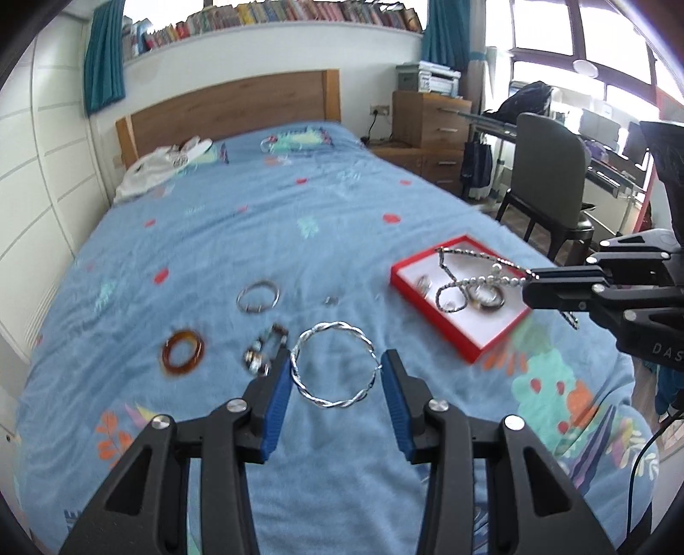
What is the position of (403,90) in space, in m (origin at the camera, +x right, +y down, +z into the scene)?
(0.489, -1.481, 1.524)

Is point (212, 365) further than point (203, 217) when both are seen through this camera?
No

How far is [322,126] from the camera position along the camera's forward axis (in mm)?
1332

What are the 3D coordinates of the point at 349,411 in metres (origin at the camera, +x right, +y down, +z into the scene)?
(0.013, 0.145, 0.283)

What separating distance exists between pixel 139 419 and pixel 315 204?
63.9cm

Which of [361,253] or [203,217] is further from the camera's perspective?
[203,217]

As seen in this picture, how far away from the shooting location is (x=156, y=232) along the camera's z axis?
63.9 centimetres

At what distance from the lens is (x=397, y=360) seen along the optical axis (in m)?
0.109

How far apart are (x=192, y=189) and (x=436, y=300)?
99.6 centimetres

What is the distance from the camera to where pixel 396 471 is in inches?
8.94

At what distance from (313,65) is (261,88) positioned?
1.311ft

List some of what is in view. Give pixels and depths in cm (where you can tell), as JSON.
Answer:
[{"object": "amber bangle", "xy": [183, 351]}, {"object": "red tray", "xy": [460, 337], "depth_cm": 32.8}, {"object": "twisted silver bangle", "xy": [336, 369]}, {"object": "small ring", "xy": [330, 301]}, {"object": "beaded bracelet", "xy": [263, 352]}, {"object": "chair", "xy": [549, 179], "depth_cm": 78.2}]

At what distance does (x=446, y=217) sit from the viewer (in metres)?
0.627

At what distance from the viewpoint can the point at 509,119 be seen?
1020 millimetres

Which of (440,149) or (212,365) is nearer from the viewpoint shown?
(212,365)

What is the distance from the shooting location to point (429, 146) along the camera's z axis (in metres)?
1.604

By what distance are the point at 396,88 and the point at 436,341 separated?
2087 millimetres

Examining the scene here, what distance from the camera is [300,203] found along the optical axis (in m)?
0.703
